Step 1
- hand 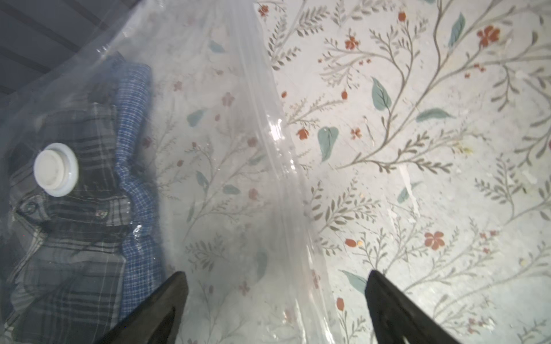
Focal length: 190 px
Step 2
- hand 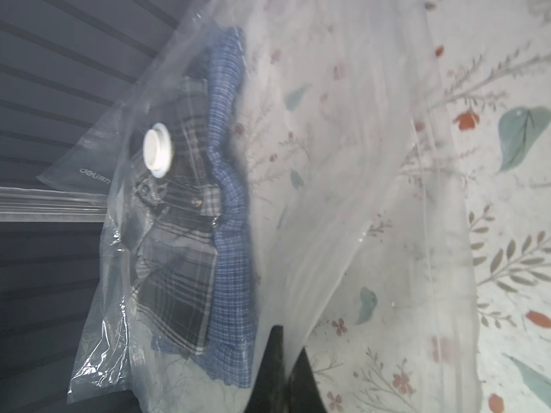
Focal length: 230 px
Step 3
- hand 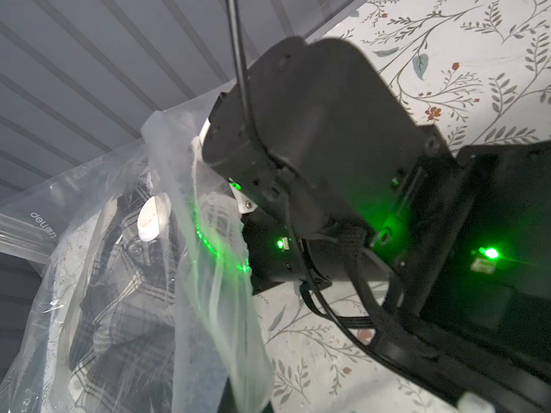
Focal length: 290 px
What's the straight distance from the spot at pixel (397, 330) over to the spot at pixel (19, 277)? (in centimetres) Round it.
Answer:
About 66 centimetres.
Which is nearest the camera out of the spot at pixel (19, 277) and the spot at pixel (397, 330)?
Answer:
The spot at pixel (397, 330).
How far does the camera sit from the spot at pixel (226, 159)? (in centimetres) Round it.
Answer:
About 11 centimetres.
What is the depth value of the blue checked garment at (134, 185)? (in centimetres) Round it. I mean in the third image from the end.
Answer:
About 22 centimetres.
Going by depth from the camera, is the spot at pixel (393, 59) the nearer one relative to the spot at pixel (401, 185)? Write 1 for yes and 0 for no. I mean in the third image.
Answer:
0
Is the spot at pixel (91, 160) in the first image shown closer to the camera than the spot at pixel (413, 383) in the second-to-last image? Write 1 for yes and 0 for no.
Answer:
0
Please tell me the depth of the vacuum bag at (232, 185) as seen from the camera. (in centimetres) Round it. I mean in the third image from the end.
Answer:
About 21 centimetres.
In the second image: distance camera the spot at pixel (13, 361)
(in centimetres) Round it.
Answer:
About 38 centimetres.
